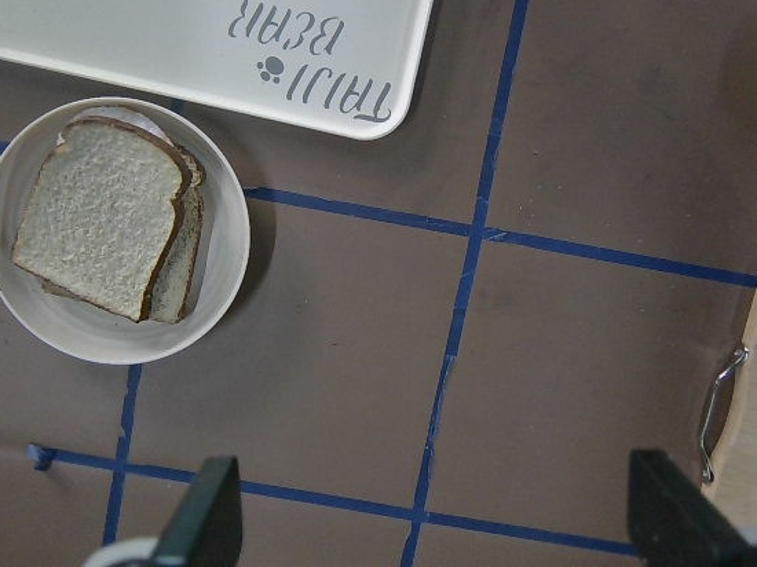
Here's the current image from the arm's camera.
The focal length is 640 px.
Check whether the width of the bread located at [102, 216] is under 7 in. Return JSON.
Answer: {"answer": true}
